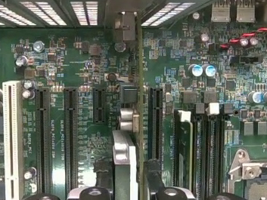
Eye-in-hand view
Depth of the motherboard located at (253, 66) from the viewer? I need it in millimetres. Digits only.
228

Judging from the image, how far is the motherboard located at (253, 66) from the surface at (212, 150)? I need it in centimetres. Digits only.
7

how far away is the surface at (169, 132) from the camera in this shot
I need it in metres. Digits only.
0.23

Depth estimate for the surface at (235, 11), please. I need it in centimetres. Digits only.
21

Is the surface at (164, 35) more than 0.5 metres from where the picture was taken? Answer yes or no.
no

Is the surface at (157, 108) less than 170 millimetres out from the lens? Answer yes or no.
no

